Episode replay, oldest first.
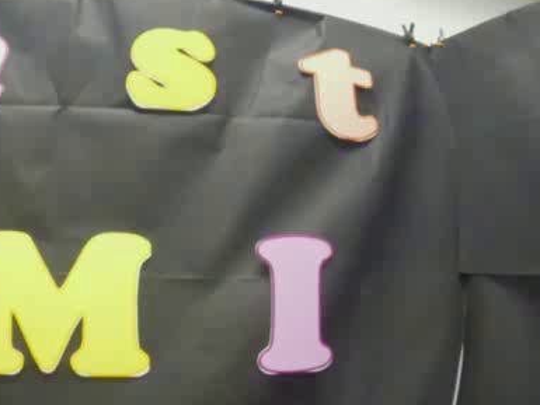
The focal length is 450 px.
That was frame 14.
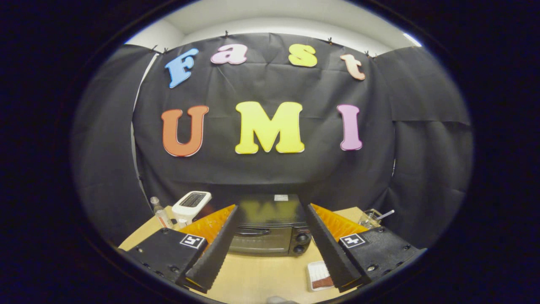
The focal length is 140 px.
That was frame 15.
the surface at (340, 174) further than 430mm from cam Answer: Yes.
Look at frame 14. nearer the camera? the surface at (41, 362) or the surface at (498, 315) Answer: The surface at (41, 362).
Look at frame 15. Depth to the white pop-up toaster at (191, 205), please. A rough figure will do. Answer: 416mm.
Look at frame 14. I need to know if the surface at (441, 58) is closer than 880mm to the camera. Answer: No.
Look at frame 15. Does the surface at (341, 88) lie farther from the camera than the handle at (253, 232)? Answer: Yes.
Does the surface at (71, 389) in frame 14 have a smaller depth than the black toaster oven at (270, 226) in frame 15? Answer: No.
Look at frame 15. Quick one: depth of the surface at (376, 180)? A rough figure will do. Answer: 712mm.
